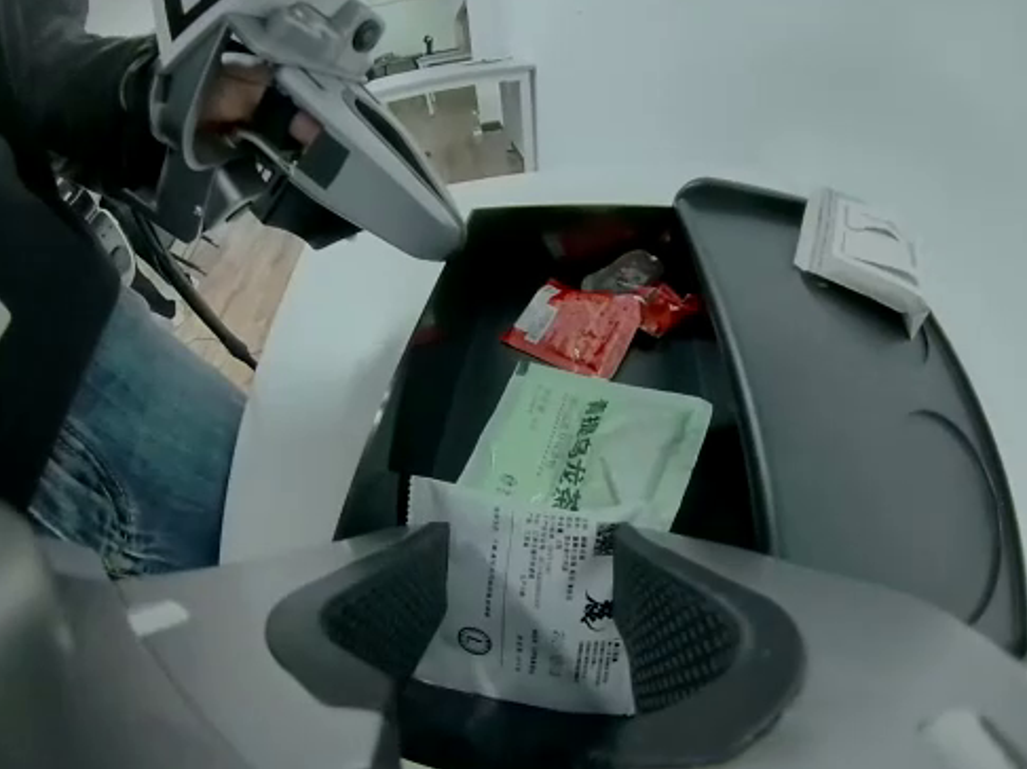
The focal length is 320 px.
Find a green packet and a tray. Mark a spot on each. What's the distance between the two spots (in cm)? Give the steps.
Green packet: pixel (592, 444), depth ≈ 13.7 cm
Tray: pixel (732, 391), depth ≈ 9.5 cm
Difference across the image ≈ 4.7 cm
Depth difference = 13.7 - 9.5 = 4.2 cm
Distance = √(difference across the image² + depth difference²) = √(4.7² + 4.2²) = 6.3 cm
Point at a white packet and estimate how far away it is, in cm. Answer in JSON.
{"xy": [531, 588], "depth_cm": 9.7}
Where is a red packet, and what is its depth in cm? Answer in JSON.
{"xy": [580, 328], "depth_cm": 18.0}
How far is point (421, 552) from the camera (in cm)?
9.5
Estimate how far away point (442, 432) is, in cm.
15.9
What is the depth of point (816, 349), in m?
0.095
